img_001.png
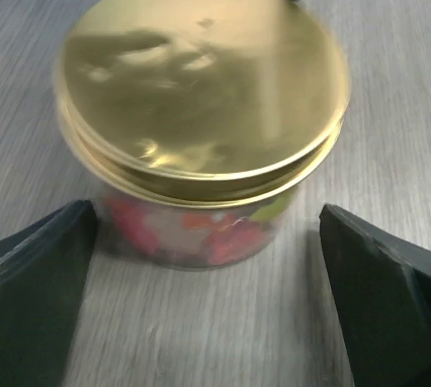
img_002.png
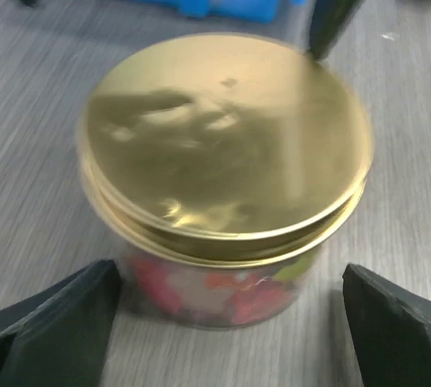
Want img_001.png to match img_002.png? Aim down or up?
Up.
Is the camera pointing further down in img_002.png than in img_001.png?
No.
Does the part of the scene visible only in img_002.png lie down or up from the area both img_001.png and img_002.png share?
Up.
